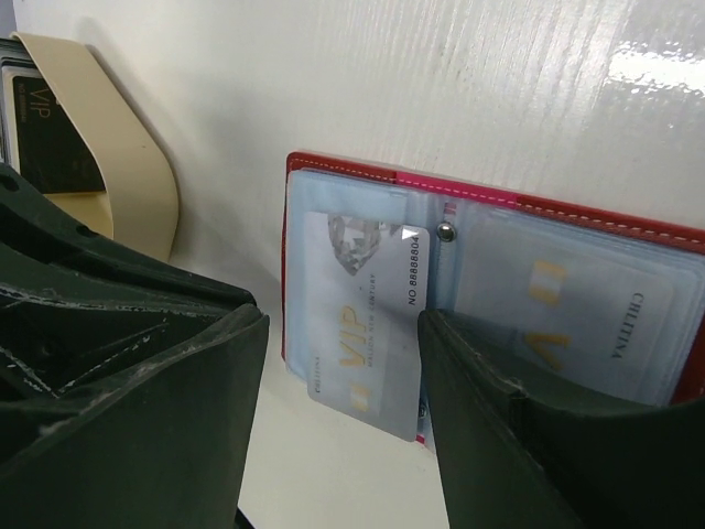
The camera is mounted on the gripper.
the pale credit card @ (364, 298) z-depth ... 16.2 centimetres
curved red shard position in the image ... can't see any curved red shard
